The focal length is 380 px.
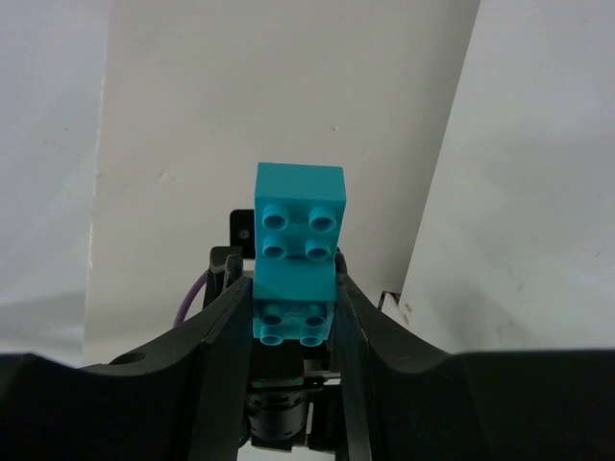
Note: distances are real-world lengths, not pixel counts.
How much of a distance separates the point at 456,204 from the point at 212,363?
478mm

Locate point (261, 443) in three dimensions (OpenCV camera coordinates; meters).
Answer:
(-0.040, 0.175, 0.315)

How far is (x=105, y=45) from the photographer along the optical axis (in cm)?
58.0

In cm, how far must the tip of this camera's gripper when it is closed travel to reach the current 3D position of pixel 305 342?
2.6

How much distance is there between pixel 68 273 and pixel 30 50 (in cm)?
39.7

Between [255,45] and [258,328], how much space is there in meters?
0.57

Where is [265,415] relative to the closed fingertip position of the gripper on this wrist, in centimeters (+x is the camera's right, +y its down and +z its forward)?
(-2.7, 11.6, 13.2)

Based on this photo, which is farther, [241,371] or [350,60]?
[350,60]

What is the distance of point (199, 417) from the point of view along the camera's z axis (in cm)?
7.1

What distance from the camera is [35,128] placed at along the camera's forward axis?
2.170ft

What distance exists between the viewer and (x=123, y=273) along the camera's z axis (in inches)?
26.55

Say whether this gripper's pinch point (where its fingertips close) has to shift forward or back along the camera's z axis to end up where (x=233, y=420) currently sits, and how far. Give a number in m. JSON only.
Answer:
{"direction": "back", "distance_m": 0.047}

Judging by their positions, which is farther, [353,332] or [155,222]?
[155,222]

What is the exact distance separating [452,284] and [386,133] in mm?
299

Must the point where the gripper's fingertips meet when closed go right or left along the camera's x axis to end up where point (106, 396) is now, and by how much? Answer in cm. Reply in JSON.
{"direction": "left", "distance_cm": 1.9}

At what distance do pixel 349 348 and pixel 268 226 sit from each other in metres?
0.05

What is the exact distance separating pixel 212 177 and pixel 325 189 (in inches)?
21.61

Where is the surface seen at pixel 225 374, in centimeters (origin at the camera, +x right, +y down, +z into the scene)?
(-2.0, 3.4, 9.2)

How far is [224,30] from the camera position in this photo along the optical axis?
23.26 inches

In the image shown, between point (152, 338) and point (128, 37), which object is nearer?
point (128, 37)

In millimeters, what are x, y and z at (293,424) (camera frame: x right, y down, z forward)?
(-12, 151, 298)

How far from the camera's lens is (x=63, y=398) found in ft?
0.12

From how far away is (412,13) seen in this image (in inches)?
23.83

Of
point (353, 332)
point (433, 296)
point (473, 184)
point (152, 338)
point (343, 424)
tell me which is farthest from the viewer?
point (152, 338)

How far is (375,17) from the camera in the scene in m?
0.60

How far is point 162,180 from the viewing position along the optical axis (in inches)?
25.17

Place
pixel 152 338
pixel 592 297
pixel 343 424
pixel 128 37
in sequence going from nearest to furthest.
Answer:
1. pixel 592 297
2. pixel 343 424
3. pixel 128 37
4. pixel 152 338
